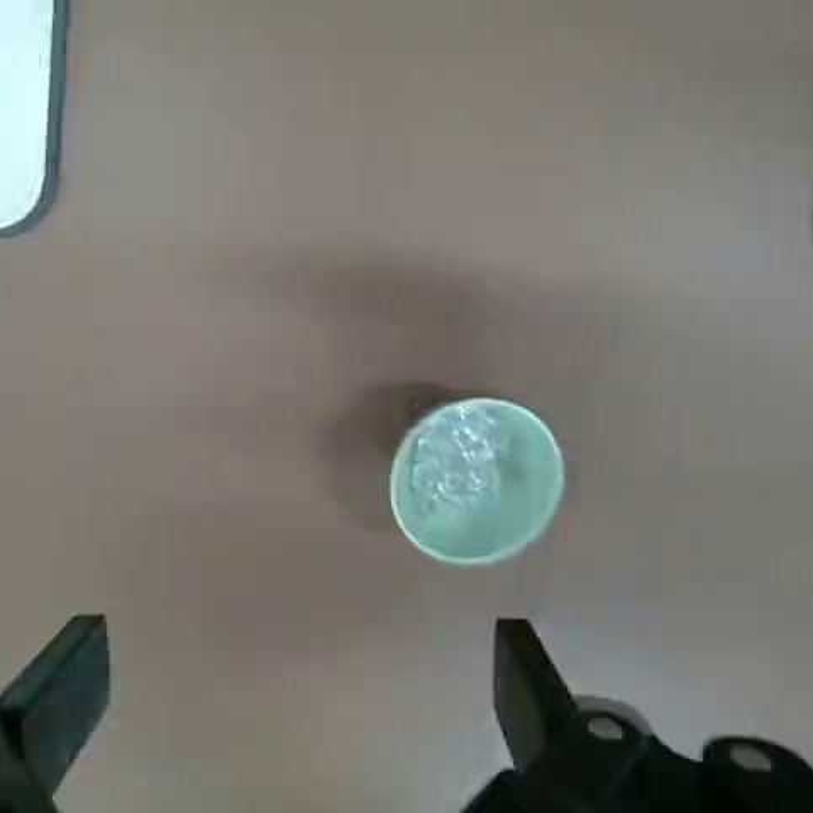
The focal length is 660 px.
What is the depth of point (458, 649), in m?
0.543
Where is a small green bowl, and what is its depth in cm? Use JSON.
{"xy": [515, 517], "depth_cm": 49.0}
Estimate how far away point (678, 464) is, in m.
0.517
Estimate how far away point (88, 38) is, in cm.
39.6
